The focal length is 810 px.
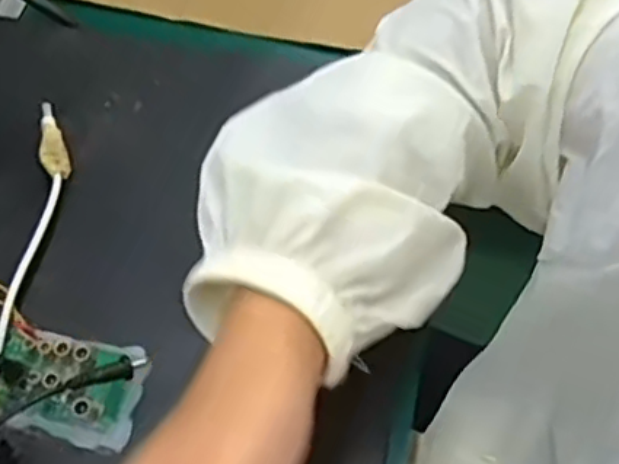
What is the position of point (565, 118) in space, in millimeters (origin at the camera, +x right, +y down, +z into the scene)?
(111, -49, 345)

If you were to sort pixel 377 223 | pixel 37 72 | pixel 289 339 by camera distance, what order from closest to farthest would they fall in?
pixel 289 339 < pixel 377 223 < pixel 37 72

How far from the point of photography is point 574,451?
0.400 m

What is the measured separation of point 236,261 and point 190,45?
0.282 m

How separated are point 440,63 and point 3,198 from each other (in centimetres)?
26.7

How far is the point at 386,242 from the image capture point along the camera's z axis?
312mm

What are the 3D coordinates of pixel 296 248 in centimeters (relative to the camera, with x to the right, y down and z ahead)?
(-0.5, 0.6, 29.9)

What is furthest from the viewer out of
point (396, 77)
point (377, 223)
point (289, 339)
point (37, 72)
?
point (37, 72)

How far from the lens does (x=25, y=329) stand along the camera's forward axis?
0.437m

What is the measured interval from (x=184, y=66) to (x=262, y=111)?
18.7cm

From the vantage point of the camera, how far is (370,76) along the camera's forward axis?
0.349 m

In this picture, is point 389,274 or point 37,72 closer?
point 389,274

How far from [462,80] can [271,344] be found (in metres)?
0.154

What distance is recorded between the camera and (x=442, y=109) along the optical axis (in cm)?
34.6

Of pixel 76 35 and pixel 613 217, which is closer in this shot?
pixel 613 217

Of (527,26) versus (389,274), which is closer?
(389,274)

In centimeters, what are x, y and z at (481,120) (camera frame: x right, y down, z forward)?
(7.7, -5.0, 35.9)

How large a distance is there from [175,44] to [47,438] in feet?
0.871

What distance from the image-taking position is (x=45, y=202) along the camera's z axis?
1.527 ft

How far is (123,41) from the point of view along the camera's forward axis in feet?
1.780

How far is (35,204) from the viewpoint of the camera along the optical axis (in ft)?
1.530

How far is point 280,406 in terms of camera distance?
0.851 feet

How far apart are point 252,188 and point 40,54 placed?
0.283 metres
